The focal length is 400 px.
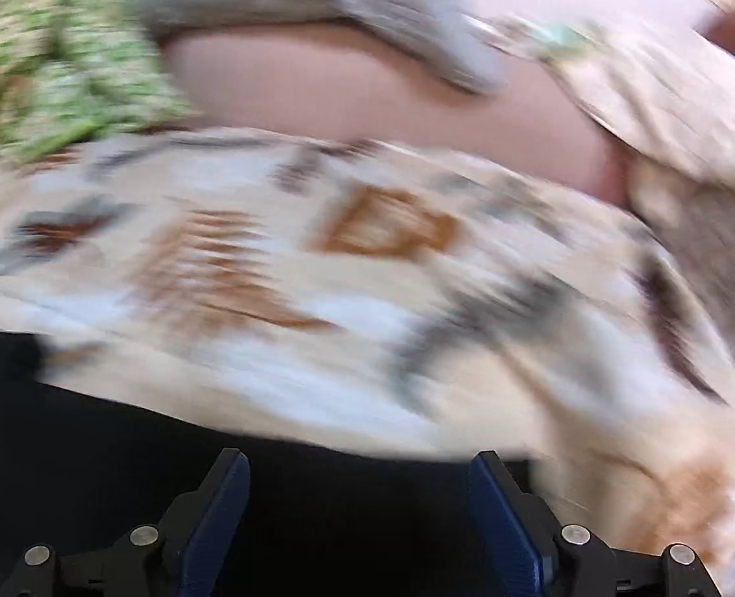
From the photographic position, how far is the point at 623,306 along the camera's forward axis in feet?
1.000

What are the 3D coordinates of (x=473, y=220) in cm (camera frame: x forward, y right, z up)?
(36.6, 10.0, 7.6)

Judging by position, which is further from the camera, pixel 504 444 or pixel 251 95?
pixel 251 95

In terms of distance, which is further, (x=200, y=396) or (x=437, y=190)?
(x=437, y=190)

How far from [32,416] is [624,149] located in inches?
26.66

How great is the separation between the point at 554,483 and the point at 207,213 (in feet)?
1.085

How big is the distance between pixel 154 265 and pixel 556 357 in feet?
0.956

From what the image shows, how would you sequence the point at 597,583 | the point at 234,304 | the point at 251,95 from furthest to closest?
the point at 251,95, the point at 234,304, the point at 597,583

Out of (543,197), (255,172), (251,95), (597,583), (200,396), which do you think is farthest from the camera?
(251,95)

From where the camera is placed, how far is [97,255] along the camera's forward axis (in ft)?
0.881

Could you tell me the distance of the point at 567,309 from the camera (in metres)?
0.255

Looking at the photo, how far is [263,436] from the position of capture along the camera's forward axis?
18.6 centimetres

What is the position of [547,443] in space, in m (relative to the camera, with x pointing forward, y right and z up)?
(0.207, 0.107, -0.082)

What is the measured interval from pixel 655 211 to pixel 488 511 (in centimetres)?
53.7

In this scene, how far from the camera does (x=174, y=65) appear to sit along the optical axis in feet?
1.551

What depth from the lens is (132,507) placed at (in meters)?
0.129

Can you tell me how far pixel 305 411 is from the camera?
204 mm

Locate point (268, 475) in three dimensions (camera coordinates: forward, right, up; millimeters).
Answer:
(163, -45, -79)

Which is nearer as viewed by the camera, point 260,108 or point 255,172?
point 255,172

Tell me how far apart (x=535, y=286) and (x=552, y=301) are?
0.075ft

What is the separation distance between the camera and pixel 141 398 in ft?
0.631

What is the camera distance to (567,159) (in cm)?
48.0

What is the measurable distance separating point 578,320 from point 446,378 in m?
0.101
